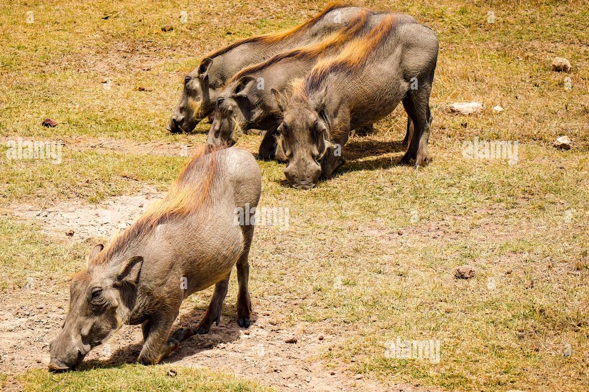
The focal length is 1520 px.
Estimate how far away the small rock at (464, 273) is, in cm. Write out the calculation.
Opposite edges: (454, 272), (475, 272)
Real size ≈ 19.5 cm
Size in the image = 475 - 454 = 21 px
Depth = focal length × real size / size in the image = 1520 × 19.5 / 21 = 1411.4 cm
